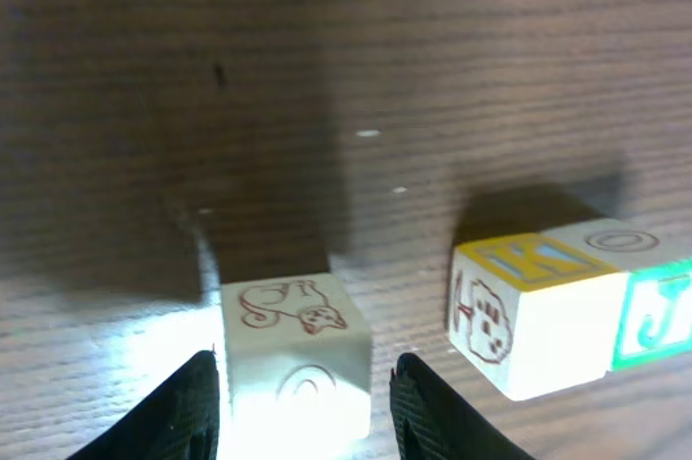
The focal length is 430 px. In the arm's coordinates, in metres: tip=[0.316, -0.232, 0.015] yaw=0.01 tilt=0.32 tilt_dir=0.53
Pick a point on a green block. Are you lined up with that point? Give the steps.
Green block: at (668, 288)
Where the gripper would land: (302, 374)
Error right in the image ~ 0.090 m
Error up in the image ~ 0.015 m
Image right, in the arm's axes = (cos(yaw), sin(yaw)) = (cos(0.01), sin(0.01)) = (1.000, 0.010)
Image up, in the arm's axes = (-sin(yaw), cos(yaw)) = (-0.010, 1.000)
Move = error right * image right + error up * image up = 0.090 * (1.000, 0.010) + 0.015 * (-0.010, 1.000) = (0.090, 0.016) m
New position = tip + move = (0.316, -0.232) + (0.090, 0.016) = (0.406, -0.216) m
Length of the move = sqrt(0.090**2 + 0.016**2) = 0.091 m
Lined up (within 0.02 m)? 0.091 >= 0.02, so no
